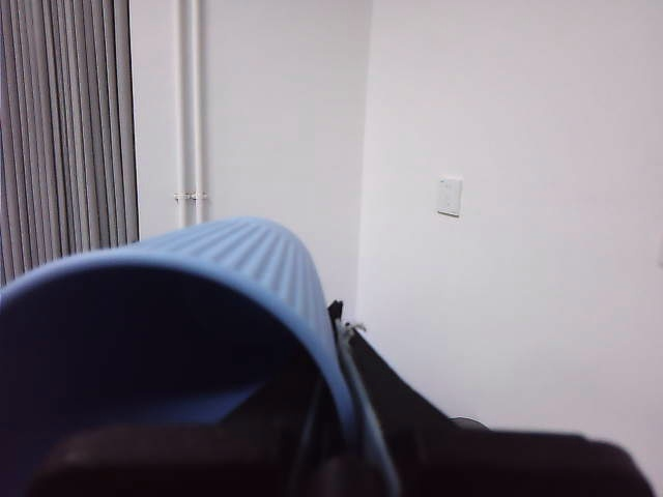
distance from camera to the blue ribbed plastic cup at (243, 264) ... 4 in
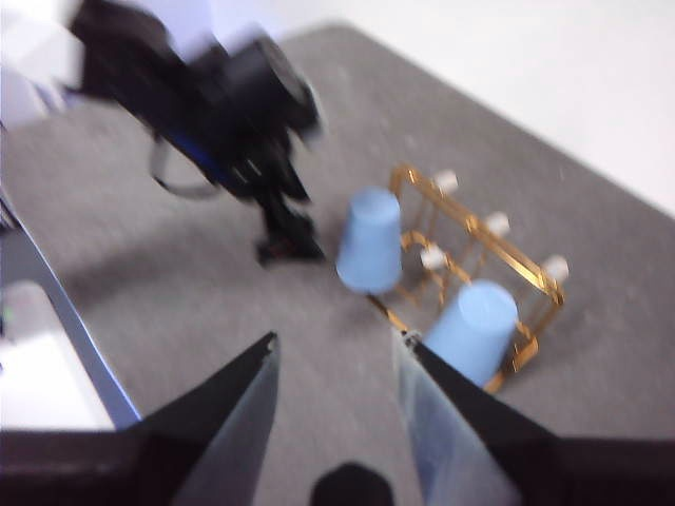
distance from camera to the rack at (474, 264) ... 26 in
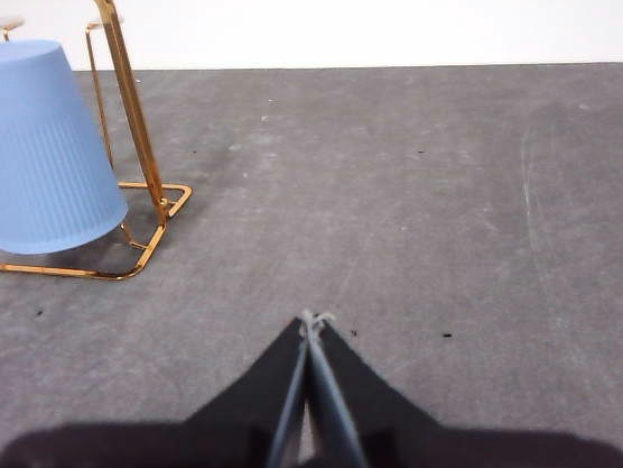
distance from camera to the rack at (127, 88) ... 13 in
